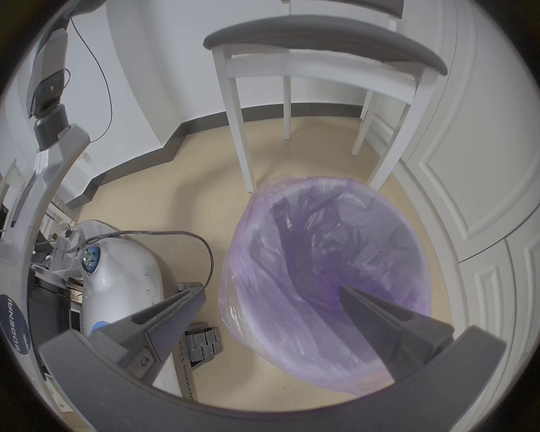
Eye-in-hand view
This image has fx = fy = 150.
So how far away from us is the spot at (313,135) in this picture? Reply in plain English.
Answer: Its depth is about 67.7cm.
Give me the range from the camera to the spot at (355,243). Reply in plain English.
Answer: 19.2cm or so.
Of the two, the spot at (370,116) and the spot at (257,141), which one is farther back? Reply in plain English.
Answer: Probably the spot at (257,141).
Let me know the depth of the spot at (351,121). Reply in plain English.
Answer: Close to 75.9cm.
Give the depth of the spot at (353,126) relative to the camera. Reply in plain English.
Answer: The spot at (353,126) sits about 72.2cm away.
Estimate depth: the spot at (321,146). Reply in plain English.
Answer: The depth is 62.3cm.
